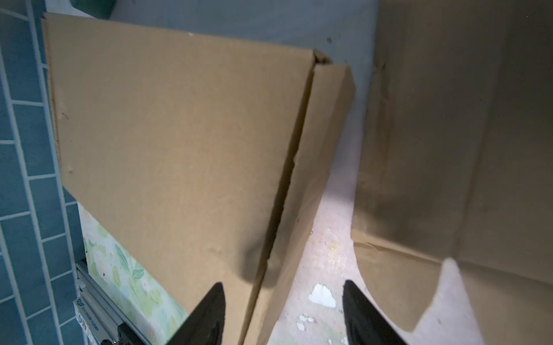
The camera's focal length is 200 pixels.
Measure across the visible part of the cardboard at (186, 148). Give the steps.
Actual size ≈ 16.0 cm
Opposite edges: (167, 290), (202, 35)
Apparent size = √((202 - 167)² + (290 - 35)²) = 257 px
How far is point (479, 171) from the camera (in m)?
0.092
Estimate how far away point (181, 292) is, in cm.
13.8
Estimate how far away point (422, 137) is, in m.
0.100
